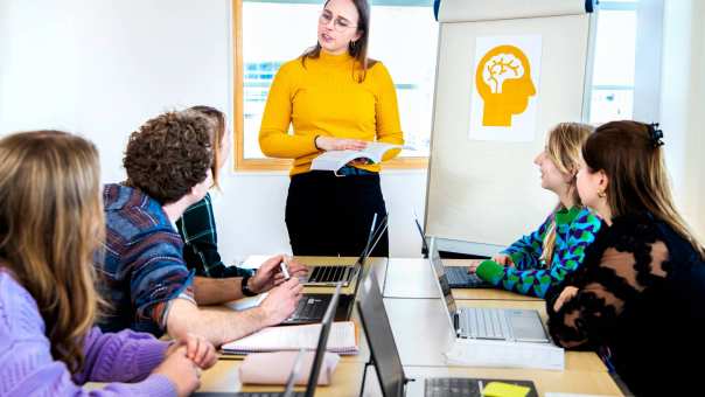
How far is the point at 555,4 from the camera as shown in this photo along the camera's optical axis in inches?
131

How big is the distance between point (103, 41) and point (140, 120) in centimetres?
46

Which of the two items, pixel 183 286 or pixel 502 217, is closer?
pixel 183 286

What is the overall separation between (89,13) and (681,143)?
310 centimetres

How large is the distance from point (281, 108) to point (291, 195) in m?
0.35

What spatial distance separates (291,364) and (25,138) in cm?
65

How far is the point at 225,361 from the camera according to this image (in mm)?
1585

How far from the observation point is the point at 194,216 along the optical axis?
7.40ft

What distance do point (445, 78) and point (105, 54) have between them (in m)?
1.84

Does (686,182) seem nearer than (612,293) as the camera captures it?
No

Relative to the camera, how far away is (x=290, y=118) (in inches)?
121

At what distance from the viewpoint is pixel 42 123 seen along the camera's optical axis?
13.3ft

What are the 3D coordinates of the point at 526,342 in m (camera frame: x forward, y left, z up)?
(1.74, -0.40, -0.33)

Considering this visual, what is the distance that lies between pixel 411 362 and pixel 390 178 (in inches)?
107

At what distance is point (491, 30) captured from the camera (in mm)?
3477

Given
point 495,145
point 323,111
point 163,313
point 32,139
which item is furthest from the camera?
point 495,145

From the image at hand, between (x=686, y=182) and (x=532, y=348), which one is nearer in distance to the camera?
(x=532, y=348)

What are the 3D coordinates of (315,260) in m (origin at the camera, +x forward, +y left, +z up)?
(2.61, 0.13, -0.22)

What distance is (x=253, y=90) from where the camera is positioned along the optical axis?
425cm

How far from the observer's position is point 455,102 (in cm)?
358

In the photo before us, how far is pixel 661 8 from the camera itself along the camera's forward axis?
12.7 ft

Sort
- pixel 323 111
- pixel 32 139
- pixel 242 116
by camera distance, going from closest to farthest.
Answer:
pixel 32 139
pixel 323 111
pixel 242 116

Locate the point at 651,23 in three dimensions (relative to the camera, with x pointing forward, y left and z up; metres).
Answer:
(3.94, -1.56, 0.91)
